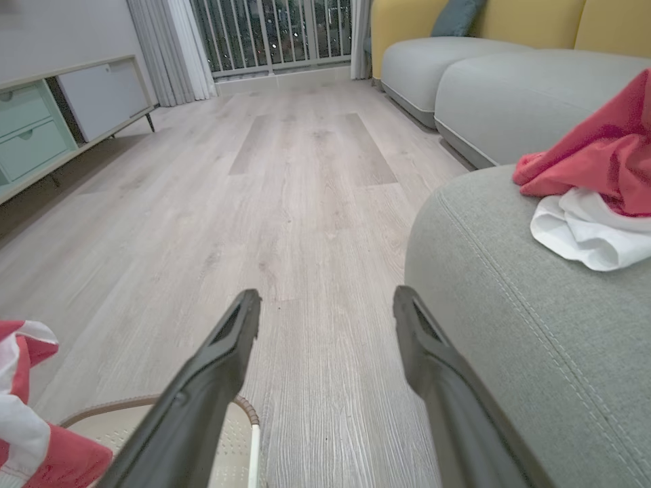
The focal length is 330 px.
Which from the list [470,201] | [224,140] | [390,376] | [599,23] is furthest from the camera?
[224,140]

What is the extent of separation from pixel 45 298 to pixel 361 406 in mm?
969

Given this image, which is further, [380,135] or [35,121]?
[380,135]

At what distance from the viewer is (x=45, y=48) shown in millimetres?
2000

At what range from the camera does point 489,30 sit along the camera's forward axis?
216.1cm

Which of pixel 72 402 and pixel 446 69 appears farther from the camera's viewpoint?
pixel 446 69

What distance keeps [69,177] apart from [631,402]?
96.44 inches

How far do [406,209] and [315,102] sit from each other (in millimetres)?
2125

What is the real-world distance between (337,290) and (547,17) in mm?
1786

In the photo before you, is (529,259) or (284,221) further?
(284,221)

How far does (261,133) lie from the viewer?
2.245 metres

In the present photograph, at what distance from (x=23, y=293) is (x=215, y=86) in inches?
133.00

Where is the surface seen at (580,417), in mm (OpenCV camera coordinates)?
(164, 111, 213)

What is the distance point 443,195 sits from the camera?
1.551ft

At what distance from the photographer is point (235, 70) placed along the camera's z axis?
12.892 feet

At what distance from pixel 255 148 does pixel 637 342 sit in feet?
6.483

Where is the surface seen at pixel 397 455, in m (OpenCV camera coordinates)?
(0.109, 0.325, 0.515)

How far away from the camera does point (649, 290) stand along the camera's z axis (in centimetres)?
24.0

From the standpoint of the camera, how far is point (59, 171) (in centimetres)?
207.1

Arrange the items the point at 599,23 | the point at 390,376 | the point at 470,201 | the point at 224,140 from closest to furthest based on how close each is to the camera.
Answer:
the point at 470,201 → the point at 390,376 → the point at 599,23 → the point at 224,140

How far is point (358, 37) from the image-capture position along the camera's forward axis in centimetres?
357.5

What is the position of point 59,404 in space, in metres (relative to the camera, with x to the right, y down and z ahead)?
(-0.535, 0.323, 0.661)

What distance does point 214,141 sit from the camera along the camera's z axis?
219.5cm
